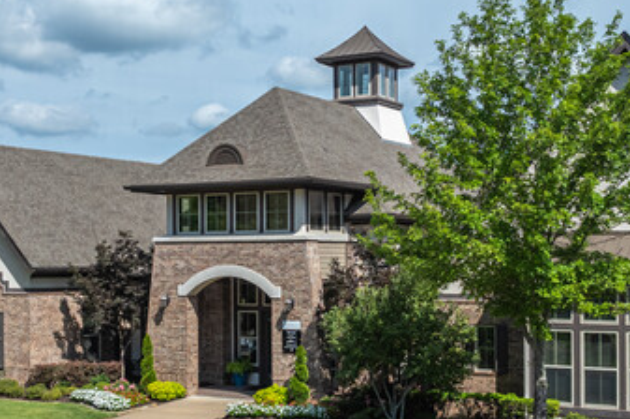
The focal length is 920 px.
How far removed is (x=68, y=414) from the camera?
82.7 feet

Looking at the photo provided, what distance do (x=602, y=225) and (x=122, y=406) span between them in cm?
1559

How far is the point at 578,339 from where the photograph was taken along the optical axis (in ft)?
67.7

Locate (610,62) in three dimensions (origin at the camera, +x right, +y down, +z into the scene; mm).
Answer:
(4829, -2395, 14977)

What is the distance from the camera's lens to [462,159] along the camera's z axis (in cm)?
1560

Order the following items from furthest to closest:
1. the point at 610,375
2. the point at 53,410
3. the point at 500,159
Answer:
the point at 53,410 > the point at 610,375 > the point at 500,159

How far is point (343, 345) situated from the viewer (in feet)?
70.6

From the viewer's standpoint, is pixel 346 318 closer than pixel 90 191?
Yes

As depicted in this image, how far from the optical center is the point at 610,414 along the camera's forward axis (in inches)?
790

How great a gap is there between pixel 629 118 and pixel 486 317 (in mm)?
8599

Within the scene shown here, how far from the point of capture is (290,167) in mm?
25881

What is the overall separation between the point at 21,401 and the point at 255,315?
759 cm

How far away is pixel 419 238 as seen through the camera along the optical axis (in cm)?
1589

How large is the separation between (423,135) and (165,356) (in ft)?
48.9

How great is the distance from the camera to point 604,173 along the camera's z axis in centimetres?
1527

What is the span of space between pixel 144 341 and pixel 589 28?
58.8ft

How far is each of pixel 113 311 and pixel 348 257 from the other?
26.6 feet

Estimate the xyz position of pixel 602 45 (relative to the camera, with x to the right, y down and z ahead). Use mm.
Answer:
(4849, -2751, 15444)

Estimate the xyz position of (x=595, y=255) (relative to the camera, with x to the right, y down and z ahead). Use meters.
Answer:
(4.85, 0.79, 15.73)

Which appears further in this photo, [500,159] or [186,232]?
[186,232]

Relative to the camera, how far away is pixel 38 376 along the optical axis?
29094 mm

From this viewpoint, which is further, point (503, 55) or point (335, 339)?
point (335, 339)

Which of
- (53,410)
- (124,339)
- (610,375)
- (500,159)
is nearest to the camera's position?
(500,159)
